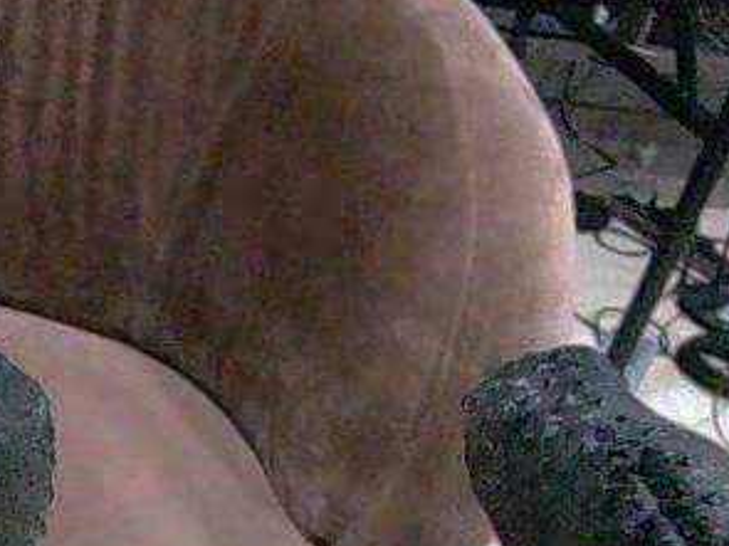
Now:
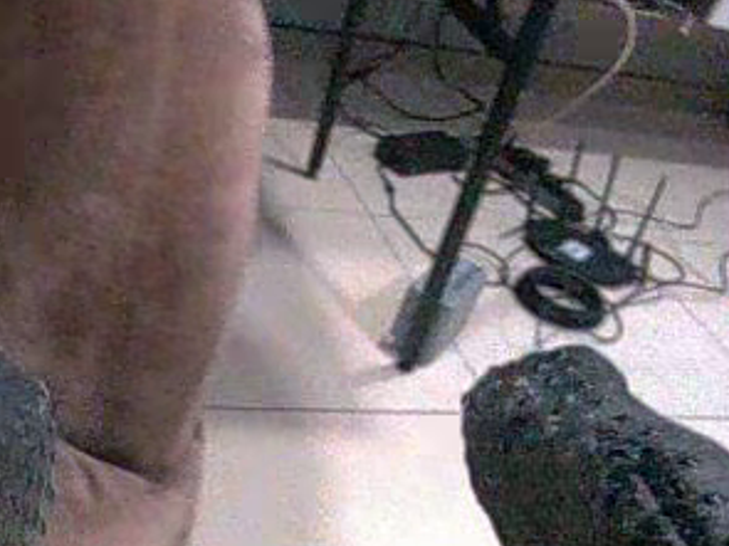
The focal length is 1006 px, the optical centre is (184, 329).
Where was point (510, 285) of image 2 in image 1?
[671, 355]
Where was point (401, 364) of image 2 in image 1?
hidden
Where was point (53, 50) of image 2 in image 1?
[336, 163]
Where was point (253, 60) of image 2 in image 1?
[557, 177]
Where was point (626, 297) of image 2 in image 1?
out of view
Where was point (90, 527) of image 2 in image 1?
out of view
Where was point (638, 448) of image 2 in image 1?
on the gripper
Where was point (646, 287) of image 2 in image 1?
out of view
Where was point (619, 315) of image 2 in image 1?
out of view
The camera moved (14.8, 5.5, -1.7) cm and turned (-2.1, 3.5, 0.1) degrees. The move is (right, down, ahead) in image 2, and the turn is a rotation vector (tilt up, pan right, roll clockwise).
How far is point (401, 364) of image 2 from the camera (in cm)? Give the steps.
Match in image 1: hidden, so can't triangulate
Depth by eye ≈ 148.3 cm
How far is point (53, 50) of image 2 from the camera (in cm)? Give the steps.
Match in image 1: (336, 163)
Lens distortion: small
Without the rotation = (336, 163) rotated by (2.1, -3.5, -0.1) degrees = (274, 126)
Shift in x = 274 − 53 = 221 px
Pixels from centre = 274 − 184 = 90 px
Depth = (focal length × move right − pixels from centre × move ahead) ÷ shift = (1006 × 14.8 − 90 × (-1.7)) ÷ 221 = (14888.8 − (-153)) ÷ 221 = 15041.8 ÷ 221 = 68.1 cm
